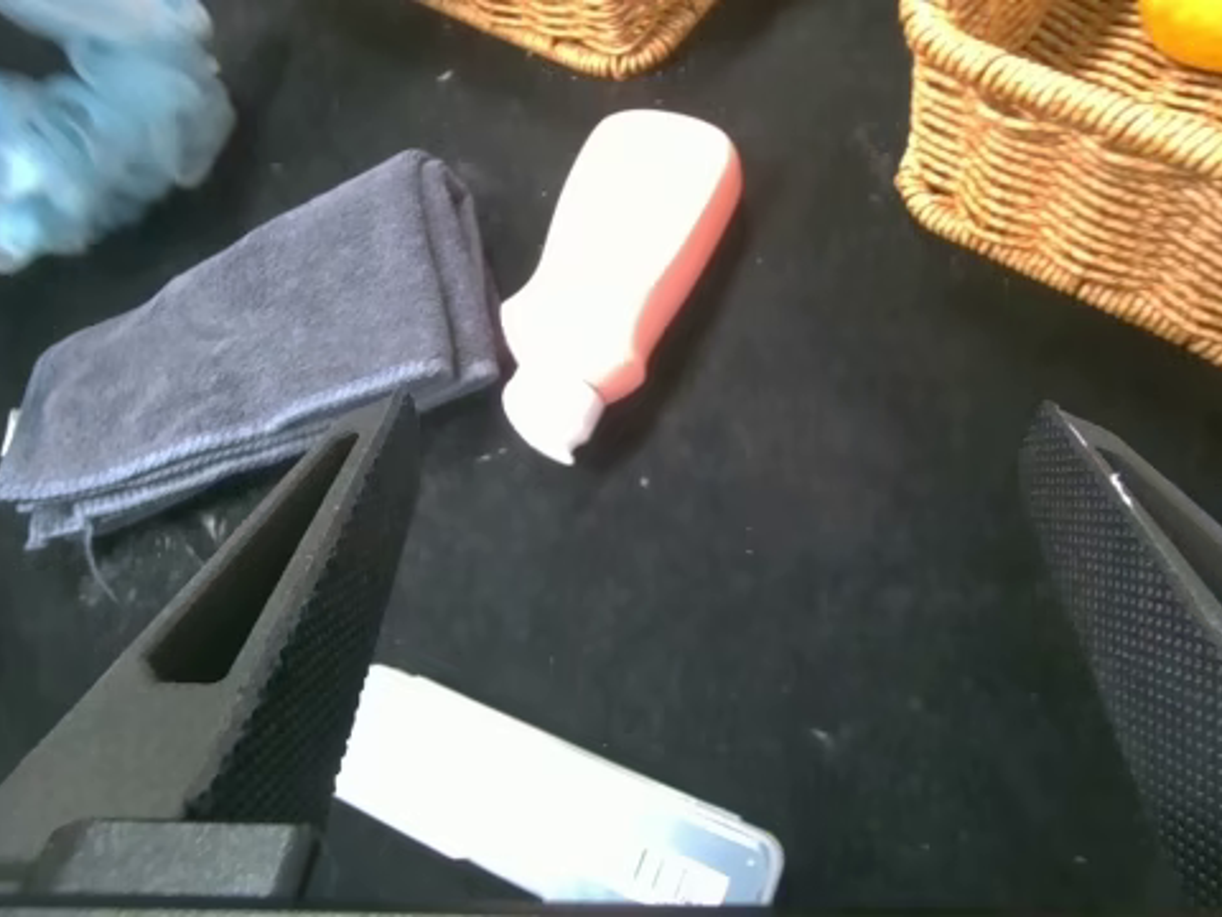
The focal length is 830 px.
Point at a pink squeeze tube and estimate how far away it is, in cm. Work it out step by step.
Position in the image: (655, 179)
Opposite edges: (527, 439), (688, 118)
Span in pixels = √((688 − 527)² + (439 − 118)²) = 359 px
Real span ≈ 11.4 cm
Depth = focal length × real span ÷ span in pixels = 830 × 11.4 ÷ 359 = 26.4 cm
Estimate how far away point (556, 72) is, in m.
0.325
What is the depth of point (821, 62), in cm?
29.3
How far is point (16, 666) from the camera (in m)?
0.280
